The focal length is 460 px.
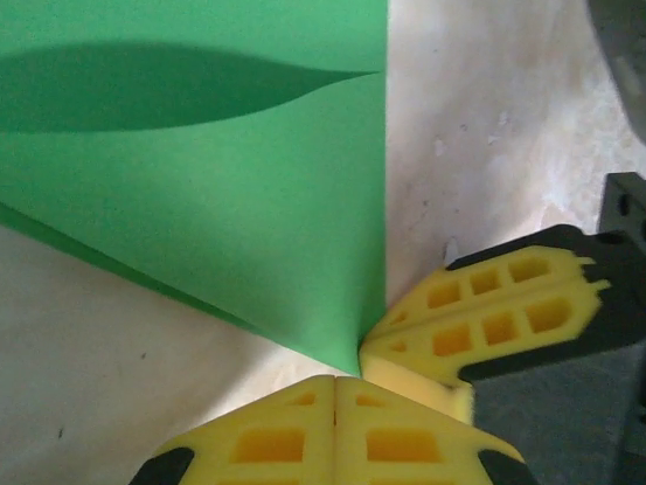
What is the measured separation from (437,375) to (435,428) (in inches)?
1.35

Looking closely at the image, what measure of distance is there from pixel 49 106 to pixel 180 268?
0.032 meters

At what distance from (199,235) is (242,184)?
0.042ft

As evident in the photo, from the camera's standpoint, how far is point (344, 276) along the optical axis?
11.8cm

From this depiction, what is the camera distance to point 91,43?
64mm

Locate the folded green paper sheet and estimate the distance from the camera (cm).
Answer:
(199, 182), 8.0 cm

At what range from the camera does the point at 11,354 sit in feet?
0.218

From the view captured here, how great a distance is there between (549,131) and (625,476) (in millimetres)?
155

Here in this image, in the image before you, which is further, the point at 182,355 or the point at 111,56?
the point at 182,355

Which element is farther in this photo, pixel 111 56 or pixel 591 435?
pixel 591 435

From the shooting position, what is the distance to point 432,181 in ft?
0.469

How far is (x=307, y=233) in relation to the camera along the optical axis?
4.09 inches

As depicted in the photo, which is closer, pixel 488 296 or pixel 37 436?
pixel 37 436

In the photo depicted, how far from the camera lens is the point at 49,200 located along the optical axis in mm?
63

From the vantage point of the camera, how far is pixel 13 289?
65 millimetres

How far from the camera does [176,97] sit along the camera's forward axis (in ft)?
0.245

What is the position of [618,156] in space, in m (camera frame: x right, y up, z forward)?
(0.224, 0.065, 0.339)

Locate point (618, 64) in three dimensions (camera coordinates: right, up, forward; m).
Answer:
(0.070, 0.042, 0.105)
